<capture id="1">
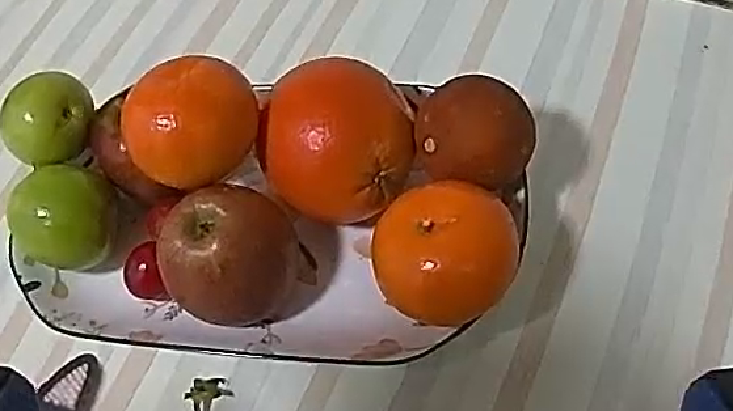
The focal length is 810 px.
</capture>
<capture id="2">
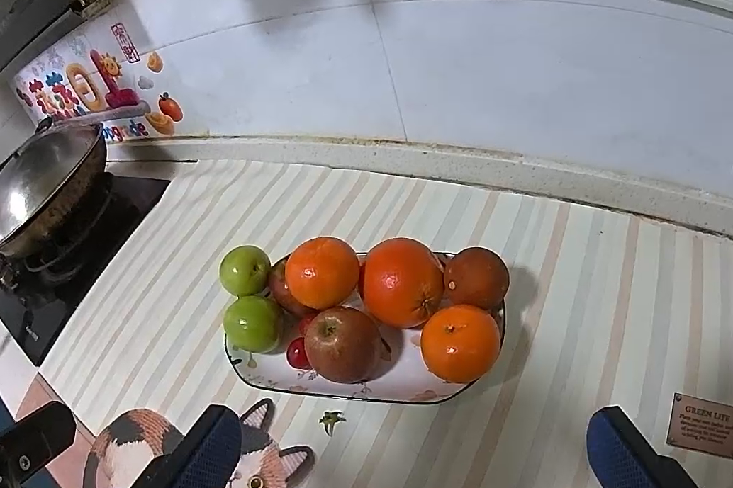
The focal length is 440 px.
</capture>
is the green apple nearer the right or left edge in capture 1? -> left
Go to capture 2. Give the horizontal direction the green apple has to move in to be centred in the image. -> right
